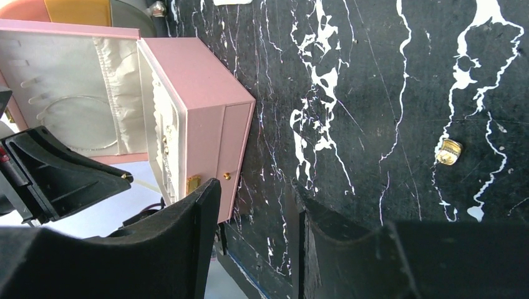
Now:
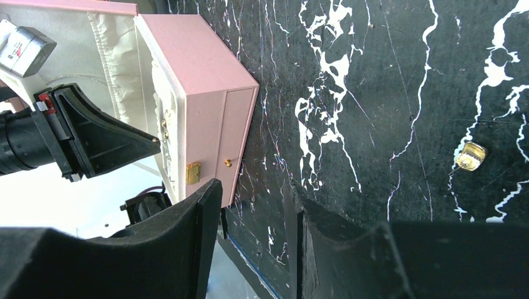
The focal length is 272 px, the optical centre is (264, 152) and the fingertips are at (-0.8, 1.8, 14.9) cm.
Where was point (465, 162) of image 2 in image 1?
[444, 158]
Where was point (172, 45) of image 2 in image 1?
[173, 65]
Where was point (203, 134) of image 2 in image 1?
[202, 147]
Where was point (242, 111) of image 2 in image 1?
[240, 124]
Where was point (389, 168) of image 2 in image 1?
[379, 169]
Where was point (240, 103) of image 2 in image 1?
[238, 117]
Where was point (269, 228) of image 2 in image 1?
[269, 239]
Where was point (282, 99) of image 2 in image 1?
[277, 112]
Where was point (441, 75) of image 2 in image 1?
[418, 82]
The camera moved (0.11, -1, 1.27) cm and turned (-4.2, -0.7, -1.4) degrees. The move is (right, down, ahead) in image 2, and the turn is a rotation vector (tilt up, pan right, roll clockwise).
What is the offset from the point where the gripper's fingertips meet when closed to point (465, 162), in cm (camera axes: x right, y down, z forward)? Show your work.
Match in image 1: (444, 158)
Lens distortion: small
Without the rotation = (444, 158) rotated by (4.2, 0.7, 1.4) degrees = (449, 142)
Disparity in y = 142 - 162 = -20 px
Pixels from centre = 142 - 152 = -10 px
Depth = (focal length * move down - pixels from centre * move ahead) / disparity = (272 * (-1) - (-10) * 1.27) / (-20) = (-272 - (-12.7)) / (-20) = -259.3 / (-20) = 13.0 cm
Right of the camera ~ 9.8 cm
Down from the camera ~ 0.5 cm
From the fingertips = (right, down, depth) - fingertips = (9.8, 0.5, 13.0) - (-0.8, 1.8, 14.9) = (10.6, -1.3, -1.9) cm
Is that point where the fingertips would close? no
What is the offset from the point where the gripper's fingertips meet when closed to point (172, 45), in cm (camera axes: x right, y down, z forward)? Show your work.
Match in image 1: (173, 65)
Lens distortion: small
Without the rotation = (173, 65) rotated by (4.2, 0.7, 1.4) degrees = (177, 41)
Disparity in x = 177 - 172 = 5 px, too small to triangulate
Estimated depth ~ 29.3 cm
Right of the camera ~ -10.1 cm
Down from the camera ~ -11.6 cm
From the fingertips = (right, down, depth) - fingertips = (-10.1, -11.6, 29.3) - (-0.8, 1.8, 14.9) = (-9.3, -13.4, 14.4) cm
Is that point where the fingertips would close? no
